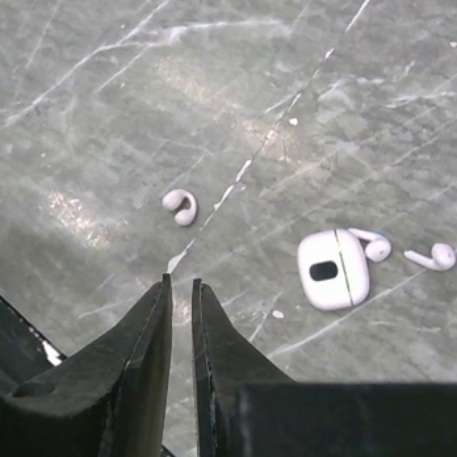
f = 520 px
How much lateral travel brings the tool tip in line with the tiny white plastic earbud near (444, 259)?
right: 16.8 cm
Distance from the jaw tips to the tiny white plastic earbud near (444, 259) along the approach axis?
12.5 cm
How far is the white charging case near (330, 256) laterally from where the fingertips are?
right: 9.3 cm
